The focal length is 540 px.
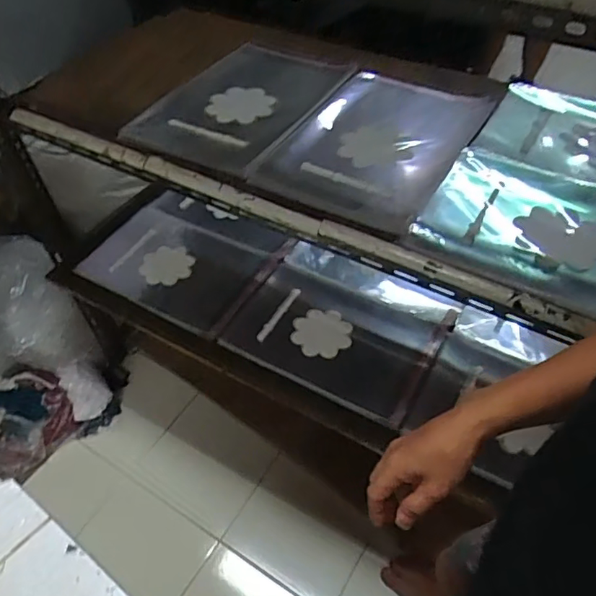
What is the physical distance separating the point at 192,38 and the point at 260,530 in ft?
3.689

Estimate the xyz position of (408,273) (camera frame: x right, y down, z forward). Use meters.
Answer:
(0.145, -0.033, 0.717)

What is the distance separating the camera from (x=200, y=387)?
1.487 meters

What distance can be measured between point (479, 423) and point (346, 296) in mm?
680

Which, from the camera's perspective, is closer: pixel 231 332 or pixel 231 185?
pixel 231 185

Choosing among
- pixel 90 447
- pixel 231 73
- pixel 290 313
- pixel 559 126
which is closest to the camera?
pixel 559 126

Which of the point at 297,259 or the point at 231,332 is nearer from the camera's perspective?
the point at 231,332

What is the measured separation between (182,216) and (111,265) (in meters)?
0.235

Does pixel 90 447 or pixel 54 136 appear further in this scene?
pixel 90 447

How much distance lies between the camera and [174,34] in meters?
1.145

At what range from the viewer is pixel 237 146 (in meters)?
0.872

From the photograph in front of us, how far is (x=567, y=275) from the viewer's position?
2.219 ft

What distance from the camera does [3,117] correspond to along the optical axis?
3.405 feet

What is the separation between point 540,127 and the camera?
2.960 ft

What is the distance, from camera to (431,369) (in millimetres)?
1060

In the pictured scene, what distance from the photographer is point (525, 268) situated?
687 millimetres

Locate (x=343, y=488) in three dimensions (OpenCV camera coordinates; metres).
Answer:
(0.111, 0.461, 1.315)

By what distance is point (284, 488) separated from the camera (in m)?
1.338

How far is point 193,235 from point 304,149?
0.532m

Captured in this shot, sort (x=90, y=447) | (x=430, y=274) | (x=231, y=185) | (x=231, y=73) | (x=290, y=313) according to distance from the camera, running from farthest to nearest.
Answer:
(x=90, y=447), (x=290, y=313), (x=231, y=73), (x=231, y=185), (x=430, y=274)

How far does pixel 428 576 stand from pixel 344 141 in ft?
3.261

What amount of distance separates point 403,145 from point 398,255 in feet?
0.857

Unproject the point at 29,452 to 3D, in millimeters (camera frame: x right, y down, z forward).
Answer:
(-702, 402, 1417)
